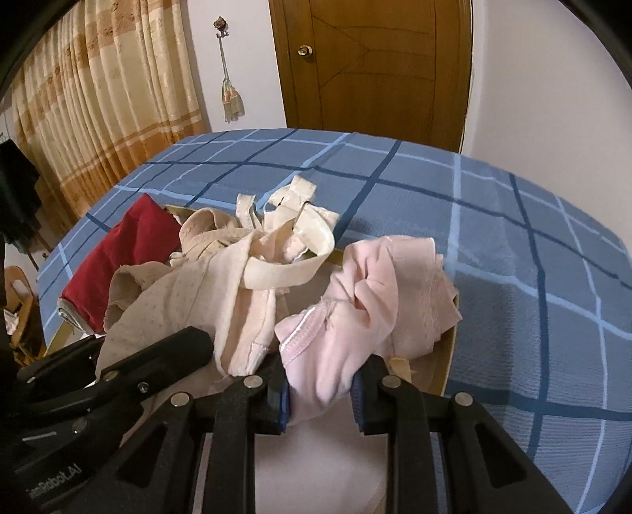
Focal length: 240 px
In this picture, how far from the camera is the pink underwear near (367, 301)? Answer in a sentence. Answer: The distance between the lens and the pink underwear near (367, 301) is 9.9 centimetres.
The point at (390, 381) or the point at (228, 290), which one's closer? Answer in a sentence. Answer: Out of the point at (228, 290) and the point at (390, 381), closest to the camera is the point at (390, 381).
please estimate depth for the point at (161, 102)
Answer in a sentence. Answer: The point at (161, 102) appears at a camera distance of 80.5 centimetres.
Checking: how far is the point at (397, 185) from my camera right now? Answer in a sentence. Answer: The distance from the camera to the point at (397, 185) is 26.8 centimetres.
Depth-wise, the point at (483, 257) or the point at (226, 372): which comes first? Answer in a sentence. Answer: Between the point at (226, 372) and the point at (483, 257), the nearer to the camera turns out to be the point at (226, 372).
